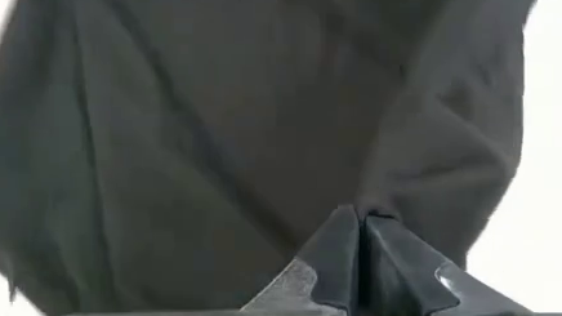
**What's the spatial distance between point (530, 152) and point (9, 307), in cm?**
37.0

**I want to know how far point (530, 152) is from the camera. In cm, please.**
26.3

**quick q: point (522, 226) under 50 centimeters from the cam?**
yes

